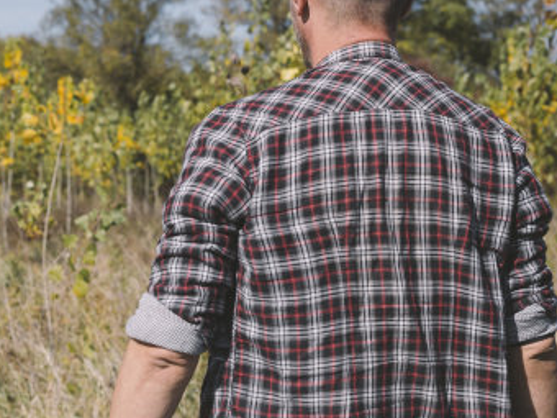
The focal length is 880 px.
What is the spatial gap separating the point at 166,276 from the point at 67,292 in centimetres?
326

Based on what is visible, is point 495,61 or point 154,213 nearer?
point 154,213

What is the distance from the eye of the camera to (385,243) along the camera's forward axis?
1.34m

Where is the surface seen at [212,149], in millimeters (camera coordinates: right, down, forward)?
(-100, -89, 1331)

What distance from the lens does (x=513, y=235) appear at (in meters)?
1.46

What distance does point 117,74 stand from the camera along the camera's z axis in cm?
3345

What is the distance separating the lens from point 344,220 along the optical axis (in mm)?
1317

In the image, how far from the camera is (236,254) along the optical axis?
137 centimetres

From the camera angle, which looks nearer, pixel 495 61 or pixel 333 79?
pixel 333 79

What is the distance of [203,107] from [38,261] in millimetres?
2102

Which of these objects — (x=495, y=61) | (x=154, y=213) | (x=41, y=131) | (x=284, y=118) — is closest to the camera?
(x=284, y=118)

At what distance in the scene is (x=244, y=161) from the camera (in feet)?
4.31

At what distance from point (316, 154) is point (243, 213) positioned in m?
0.14

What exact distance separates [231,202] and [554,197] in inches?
508

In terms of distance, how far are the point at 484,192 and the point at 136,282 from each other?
381cm

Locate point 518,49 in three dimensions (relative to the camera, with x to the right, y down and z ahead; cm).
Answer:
(149, -100, 565)

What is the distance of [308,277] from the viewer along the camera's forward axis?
133 centimetres

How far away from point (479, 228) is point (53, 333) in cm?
316

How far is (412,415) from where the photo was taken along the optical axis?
4.58 feet

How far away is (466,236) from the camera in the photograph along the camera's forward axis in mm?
1379

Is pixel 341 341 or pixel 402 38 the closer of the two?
pixel 341 341

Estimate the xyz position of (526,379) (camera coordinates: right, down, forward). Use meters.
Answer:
(0.41, 0.28, 1.55)

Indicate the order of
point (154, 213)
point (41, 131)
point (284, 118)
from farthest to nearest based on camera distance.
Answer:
point (154, 213) > point (41, 131) > point (284, 118)
